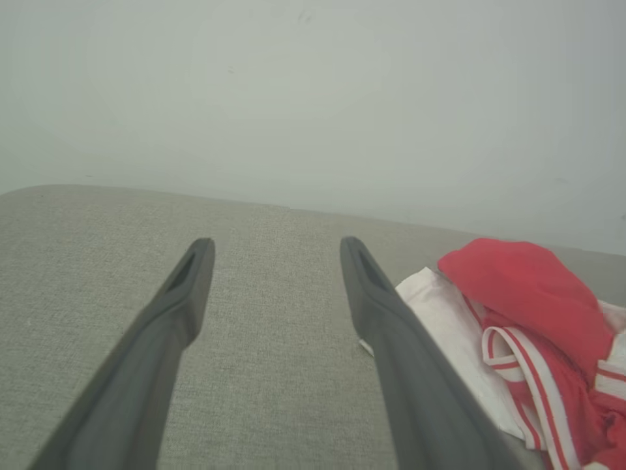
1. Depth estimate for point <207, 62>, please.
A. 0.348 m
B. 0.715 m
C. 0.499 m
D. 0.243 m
C.
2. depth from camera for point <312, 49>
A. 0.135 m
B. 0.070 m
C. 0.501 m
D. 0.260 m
C.
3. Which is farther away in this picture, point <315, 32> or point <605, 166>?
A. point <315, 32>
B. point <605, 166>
B.
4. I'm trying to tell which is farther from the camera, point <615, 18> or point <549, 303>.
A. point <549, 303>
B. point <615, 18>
B.
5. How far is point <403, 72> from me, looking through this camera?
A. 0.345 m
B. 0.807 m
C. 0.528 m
C.
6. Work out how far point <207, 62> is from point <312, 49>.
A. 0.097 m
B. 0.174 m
B.
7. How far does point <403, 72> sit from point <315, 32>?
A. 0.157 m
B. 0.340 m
A.
